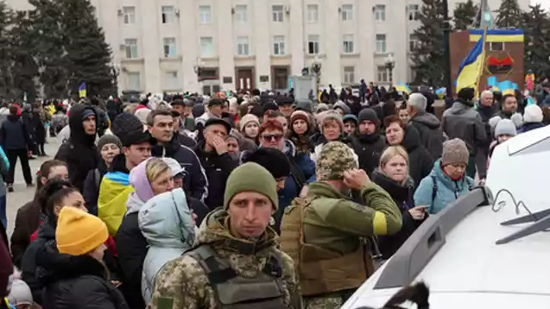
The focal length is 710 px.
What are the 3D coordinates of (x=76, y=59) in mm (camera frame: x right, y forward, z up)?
(-16201, 60668, 7708)

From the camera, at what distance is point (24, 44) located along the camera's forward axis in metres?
60.8

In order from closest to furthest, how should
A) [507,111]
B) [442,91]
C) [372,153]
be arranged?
[372,153], [507,111], [442,91]

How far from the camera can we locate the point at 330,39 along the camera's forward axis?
7230 centimetres

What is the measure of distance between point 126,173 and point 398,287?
3.92 m

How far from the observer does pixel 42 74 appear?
60.4 metres

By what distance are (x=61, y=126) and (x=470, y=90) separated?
21.8m

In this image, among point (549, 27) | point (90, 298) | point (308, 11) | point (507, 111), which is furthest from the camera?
point (308, 11)

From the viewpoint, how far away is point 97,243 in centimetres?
359

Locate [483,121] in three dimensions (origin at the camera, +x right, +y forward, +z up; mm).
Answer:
(3179, 10684, 514)

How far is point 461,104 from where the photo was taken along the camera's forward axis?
32.8ft

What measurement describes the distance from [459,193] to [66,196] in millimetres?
2939

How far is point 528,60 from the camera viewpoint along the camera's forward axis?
207ft

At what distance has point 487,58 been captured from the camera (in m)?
21.0

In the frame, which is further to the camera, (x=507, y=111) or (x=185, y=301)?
(x=507, y=111)

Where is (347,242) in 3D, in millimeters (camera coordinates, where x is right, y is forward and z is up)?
(400, 3891, -488)

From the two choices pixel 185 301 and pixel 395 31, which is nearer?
pixel 185 301

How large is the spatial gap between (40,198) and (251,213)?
8.50ft

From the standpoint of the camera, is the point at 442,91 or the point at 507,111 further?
the point at 442,91

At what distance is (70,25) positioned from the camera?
61315mm

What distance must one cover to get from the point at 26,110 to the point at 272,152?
18.3 meters

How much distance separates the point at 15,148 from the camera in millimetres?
15840

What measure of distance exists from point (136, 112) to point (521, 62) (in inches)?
560
